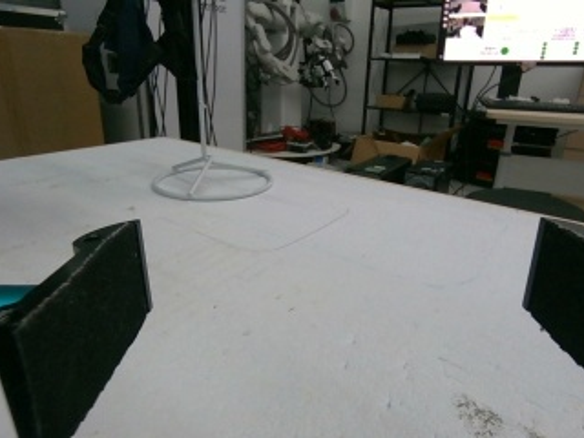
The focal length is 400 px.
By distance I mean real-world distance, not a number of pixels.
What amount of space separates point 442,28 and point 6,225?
65.21 inches

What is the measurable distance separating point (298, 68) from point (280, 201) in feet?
9.34

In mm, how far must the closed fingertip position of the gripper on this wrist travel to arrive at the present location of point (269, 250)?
190

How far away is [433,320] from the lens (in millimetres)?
221

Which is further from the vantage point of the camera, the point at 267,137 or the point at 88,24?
the point at 267,137

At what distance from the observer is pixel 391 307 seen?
0.23m

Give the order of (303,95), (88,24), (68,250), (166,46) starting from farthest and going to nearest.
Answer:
(303,95) > (88,24) > (166,46) > (68,250)

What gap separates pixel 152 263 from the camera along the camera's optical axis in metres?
0.28

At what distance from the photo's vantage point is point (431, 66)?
3.02 meters

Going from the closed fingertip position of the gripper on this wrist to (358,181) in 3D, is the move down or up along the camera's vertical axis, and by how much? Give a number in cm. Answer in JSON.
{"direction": "up", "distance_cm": 5.2}

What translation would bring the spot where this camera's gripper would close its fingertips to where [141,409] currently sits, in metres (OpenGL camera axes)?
(-0.070, -0.071, -0.048)

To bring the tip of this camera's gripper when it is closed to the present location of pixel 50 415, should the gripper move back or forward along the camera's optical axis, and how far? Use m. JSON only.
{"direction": "back", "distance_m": 0.057}

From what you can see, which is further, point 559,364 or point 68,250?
point 68,250

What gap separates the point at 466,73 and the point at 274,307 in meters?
3.12

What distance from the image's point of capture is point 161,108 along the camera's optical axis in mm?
1572

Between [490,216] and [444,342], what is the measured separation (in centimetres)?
21.6

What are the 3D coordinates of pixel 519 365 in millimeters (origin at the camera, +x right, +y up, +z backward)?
(108, -70, -187)

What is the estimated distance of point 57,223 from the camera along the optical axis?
13.52 inches

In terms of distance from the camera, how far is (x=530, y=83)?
8.434 ft

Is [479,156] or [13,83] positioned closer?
[13,83]

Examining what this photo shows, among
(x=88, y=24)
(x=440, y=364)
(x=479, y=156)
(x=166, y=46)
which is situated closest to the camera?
(x=440, y=364)

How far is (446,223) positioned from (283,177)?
20.6 centimetres

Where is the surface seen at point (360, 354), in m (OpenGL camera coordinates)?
(0.033, -0.066, -0.193)

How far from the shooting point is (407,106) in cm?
297.6

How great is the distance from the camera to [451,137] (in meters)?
2.69

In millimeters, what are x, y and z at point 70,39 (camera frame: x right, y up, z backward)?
(-953, 773, -1695)

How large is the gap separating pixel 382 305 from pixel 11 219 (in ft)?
1.06
